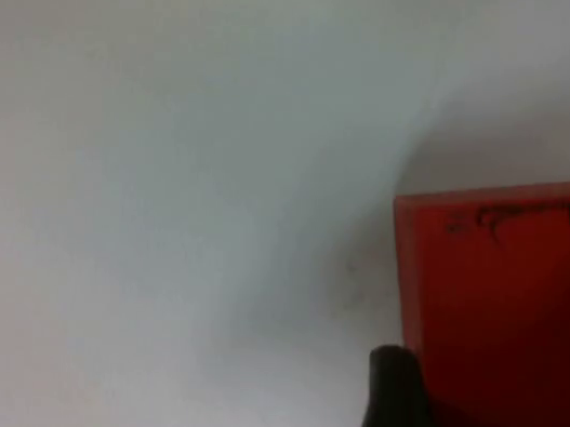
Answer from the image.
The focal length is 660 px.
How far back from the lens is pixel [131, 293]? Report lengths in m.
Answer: Along the camera's viewing axis, pixel [131, 293] is 0.144 meters out.
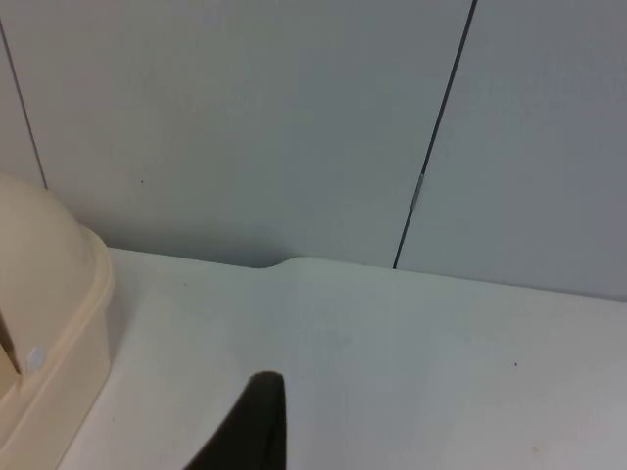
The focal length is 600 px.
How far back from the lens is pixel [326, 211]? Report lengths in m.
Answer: Along the camera's viewing axis, pixel [326, 211] is 0.641 meters out.
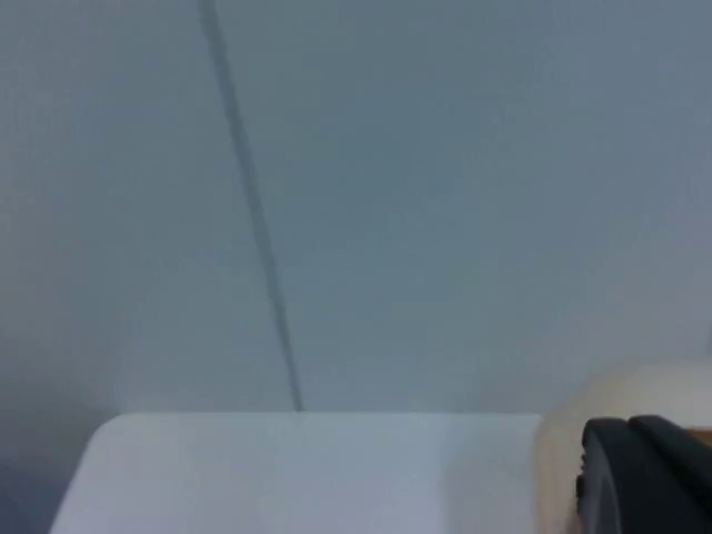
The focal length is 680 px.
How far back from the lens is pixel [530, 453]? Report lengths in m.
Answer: Along the camera's viewing axis, pixel [530, 453] is 0.677 meters out.
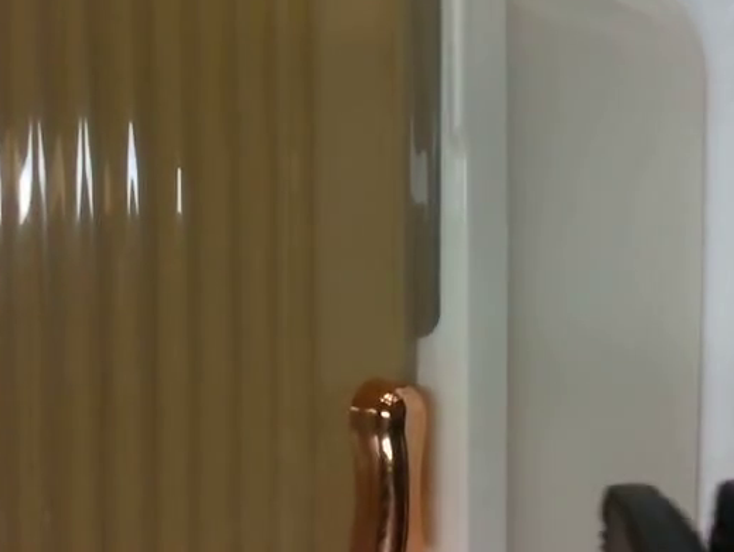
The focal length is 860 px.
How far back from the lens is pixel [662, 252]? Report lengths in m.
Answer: Along the camera's viewing axis, pixel [662, 252] is 0.252 meters out.
